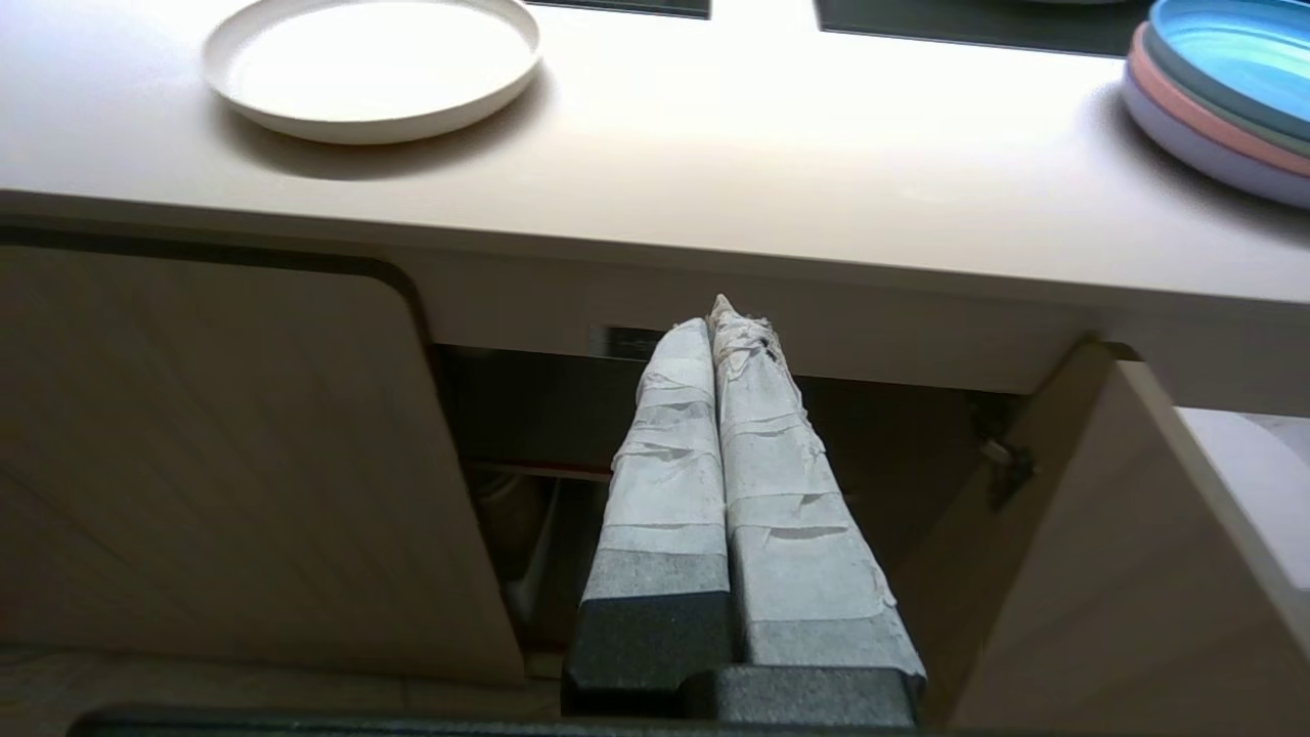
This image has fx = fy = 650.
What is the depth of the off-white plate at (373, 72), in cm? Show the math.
True size: about 18.1 cm
Edge pixels: (204, 72), (533, 72)
Size in pixels = 533 - 204 = 329 px
Depth = focal length * true size / size in pixels = 650 * 18.1 / 329 = 35.8 cm
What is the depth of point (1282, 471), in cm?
81.3
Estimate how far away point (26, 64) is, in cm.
36.9
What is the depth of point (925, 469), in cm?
57.5
